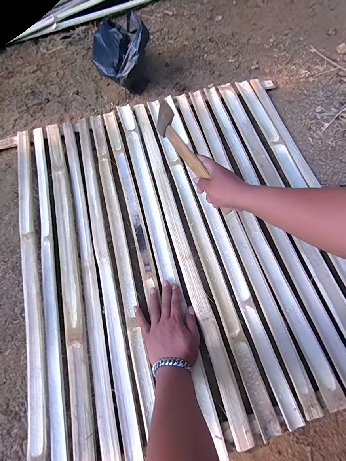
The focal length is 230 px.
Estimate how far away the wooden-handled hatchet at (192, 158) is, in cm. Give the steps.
Endpoints: (159, 101), (226, 215)
Physical size ~ 29.1 cm
Apparent size = sqrt((226 - 159)**2 + (215 - 101)**2) = 132 px
Depth = focal length * physical size / apparent size = 230 * 29.1 / 132 = 50.7 cm
